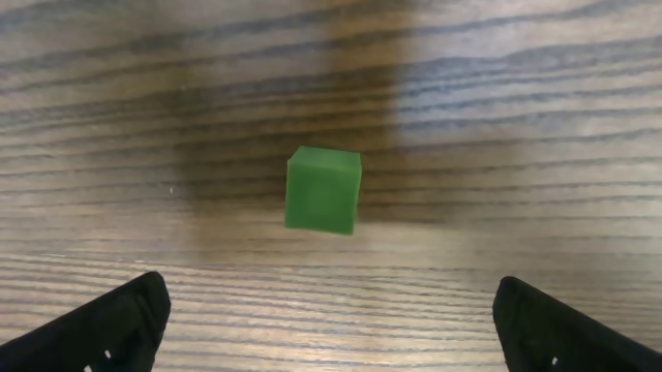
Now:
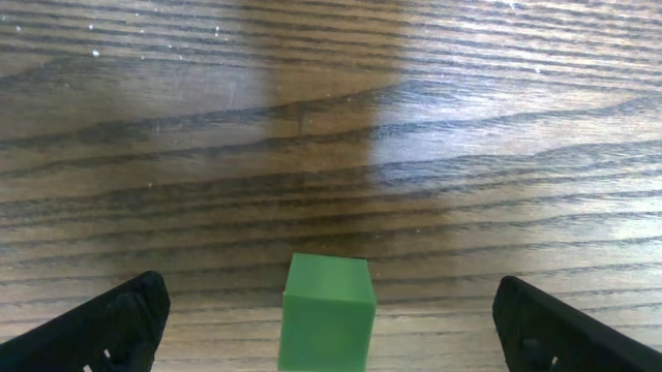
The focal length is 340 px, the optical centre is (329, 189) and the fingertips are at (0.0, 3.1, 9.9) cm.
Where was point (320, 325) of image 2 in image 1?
[317, 189]
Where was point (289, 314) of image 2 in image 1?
[292, 180]
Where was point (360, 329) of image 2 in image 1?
[347, 194]
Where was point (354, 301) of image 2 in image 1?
[342, 170]
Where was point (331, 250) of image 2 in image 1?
[331, 144]
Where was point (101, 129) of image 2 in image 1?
[146, 41]
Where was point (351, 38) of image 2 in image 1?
out of view
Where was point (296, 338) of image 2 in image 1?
[298, 200]
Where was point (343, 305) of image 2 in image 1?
[335, 173]
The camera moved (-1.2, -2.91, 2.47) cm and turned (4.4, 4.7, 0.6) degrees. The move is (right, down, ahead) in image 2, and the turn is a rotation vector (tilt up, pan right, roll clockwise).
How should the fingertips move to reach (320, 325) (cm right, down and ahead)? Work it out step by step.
Same point in image 1: (317, 189)
Lens distortion: small
Without the rotation = (317, 189) rotated by (-4.4, -4.7, -0.6) degrees = (289, 216)
Disparity in y = 216 − 325 = -109 px
Pixels from centre = 216 − 189 = 27 px
Depth = (focal length × move down − pixels from centre × move ahead) ÷ disparity = (340 × (-2.91) − 27 × 2.47) ÷ (-109) = (-989.4 − 66.69) ÷ (-109) = -1056.09 ÷ (-109) = 9.7 cm
Right of the camera = (x − centre x) × depth ÷ focal length = (320 − 329) × 9.7 ÷ 340 = -0.3 cm
Down from the camera = (y − centre y) × depth ÷ focal length = (325 − 189) × 9.7 ÷ 340 = 3.9 cm
From the fingertips = (right, down, depth) − fingertips = (-0.3, 3.9, 9.7) − (0.0, 3.1, 9.9) = (-0.3, 0.8, -0.2) cm
Between the fingers? yes
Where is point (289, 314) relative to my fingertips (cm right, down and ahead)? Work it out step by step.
Same point in image 1: (292, 180)
Lens distortion: small
Without the rotation = (292, 180) rotated by (-4.4, -4.7, -0.6) degrees = (263, 207)
Disparity in y = 207 − 314 = -107 px
Pixels from centre = 207 − 189 = 18 px
Depth = (focal length × move down − pixels from centre × move ahead) ÷ disparity = (340 × (-2.91) − 18 × 2.47) ÷ (-107) = (-989.4 − 44.46) ÷ (-107) = -1033.86 ÷ (-107) = 9.7 cm
Right of the camera = (x − centre x) × depth ÷ focal length = (289 − 329) × 9.7 ÷ 340 = -1.1 cm
Down from the camera = (y − centre y) × depth ÷ focal length = (314 − 189) × 9.7 ÷ 340 = 3.6 cm
From the fingertips = (right, down, depth) − fingertips = (-1.1, 3.6, 9.7) − (0.0, 3.1, 9.9) = (-1.1, 0.5, -0.2) cm
Between the fingers? yes
